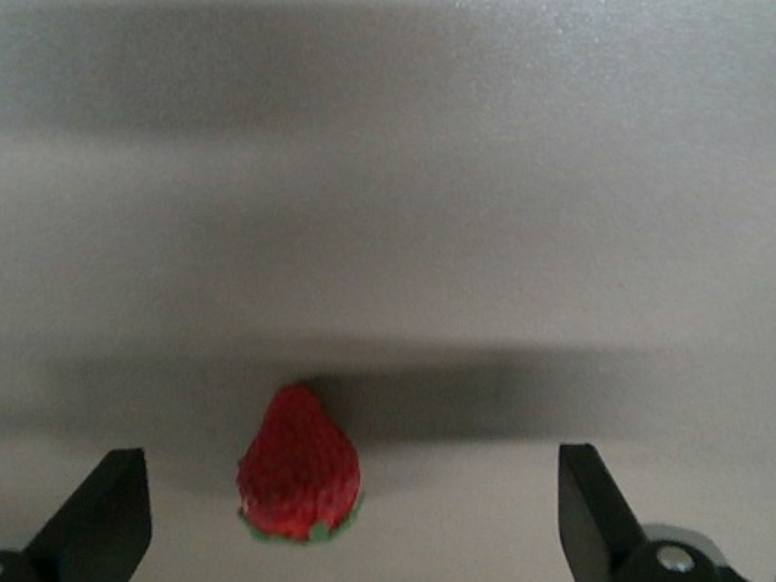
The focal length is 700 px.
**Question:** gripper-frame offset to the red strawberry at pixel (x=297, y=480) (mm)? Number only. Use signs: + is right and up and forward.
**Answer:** [-14, -8, +5]

